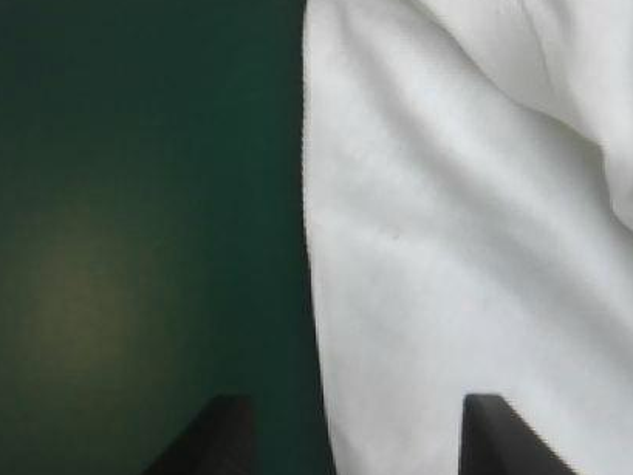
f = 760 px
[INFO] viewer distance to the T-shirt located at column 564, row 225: 8.0 in
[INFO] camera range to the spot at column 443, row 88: 8.0 in
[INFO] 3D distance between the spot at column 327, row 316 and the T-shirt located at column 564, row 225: 2.7 in
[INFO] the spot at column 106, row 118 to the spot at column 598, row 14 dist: 5.2 in
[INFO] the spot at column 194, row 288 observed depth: 8.3 in
